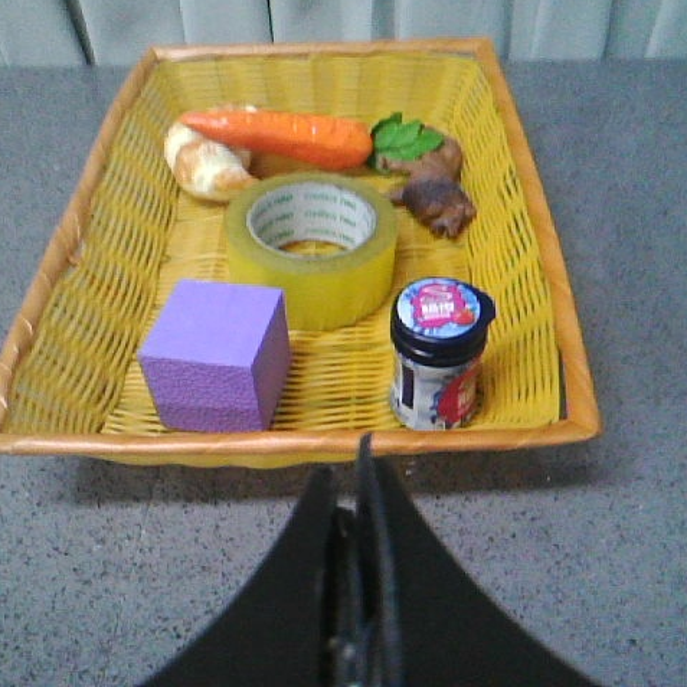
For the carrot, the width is 3.1cm.
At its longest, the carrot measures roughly 13.9cm.
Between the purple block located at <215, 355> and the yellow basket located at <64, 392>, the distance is 9.2cm.
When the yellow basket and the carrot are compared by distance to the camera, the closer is the yellow basket.
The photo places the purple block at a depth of 34.9cm.
